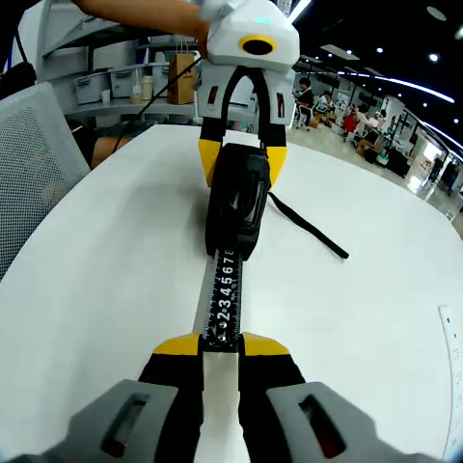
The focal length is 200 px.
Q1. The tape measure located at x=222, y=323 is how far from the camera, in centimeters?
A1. ~12 cm

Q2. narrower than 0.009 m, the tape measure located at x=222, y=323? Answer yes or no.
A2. No

